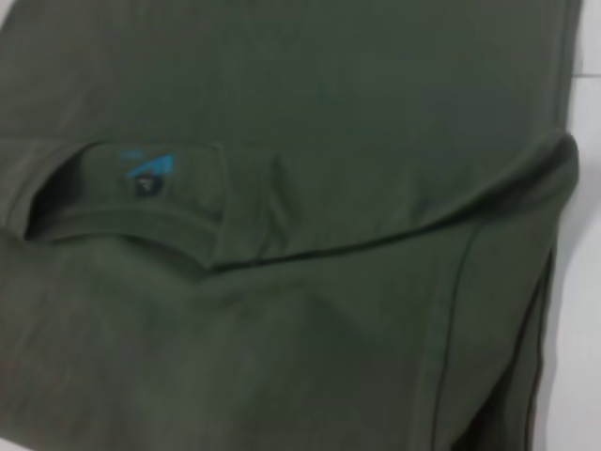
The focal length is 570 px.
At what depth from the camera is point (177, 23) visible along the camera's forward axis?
18.82 inches

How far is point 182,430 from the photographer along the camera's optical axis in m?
0.290

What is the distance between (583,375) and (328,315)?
120mm

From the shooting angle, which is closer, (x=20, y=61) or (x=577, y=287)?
(x=577, y=287)

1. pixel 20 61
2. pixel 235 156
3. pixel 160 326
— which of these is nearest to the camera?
pixel 160 326

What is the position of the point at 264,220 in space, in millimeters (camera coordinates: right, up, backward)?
(-25, 4, -342)

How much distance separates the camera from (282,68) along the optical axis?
408 mm

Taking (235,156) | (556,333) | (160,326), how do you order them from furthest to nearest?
(235,156), (160,326), (556,333)

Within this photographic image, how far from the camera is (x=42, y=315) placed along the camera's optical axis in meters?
0.360

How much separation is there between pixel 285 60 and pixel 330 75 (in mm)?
42

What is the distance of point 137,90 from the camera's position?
1.474 ft

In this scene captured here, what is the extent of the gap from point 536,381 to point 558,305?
0.121 ft

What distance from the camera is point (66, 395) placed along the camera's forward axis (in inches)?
12.77

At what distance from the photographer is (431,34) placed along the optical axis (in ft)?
1.237

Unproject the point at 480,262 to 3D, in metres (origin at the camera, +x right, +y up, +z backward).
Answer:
(0.086, -0.017, -0.283)

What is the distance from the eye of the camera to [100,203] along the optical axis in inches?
15.53

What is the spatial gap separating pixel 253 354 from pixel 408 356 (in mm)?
81

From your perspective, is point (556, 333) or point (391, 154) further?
point (391, 154)

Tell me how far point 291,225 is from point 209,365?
91 mm

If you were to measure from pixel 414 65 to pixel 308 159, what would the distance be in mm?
93

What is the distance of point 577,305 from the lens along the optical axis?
26.0cm

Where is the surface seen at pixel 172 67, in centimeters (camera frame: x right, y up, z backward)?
(-10.5, 12.6, -45.0)

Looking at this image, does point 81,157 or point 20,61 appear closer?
point 81,157
